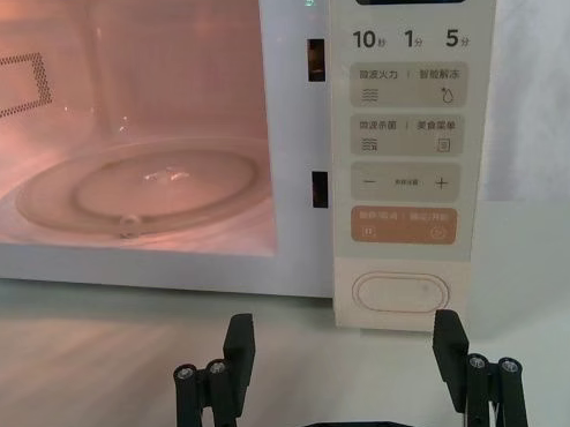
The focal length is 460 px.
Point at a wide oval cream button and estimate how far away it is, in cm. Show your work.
Location: (383, 292)
Opposite edges: (353, 290), (447, 294)
Apparent span = sqrt((447 - 353)^2 + (294 - 290)^2) = 94 px
Actual span ≈ 5.7 cm
Depth = focal length * actual span / apparent span = 460 * 5.7 / 94 = 27.9 cm
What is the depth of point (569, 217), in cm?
45.0
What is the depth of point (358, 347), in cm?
29.0
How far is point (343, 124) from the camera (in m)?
0.24
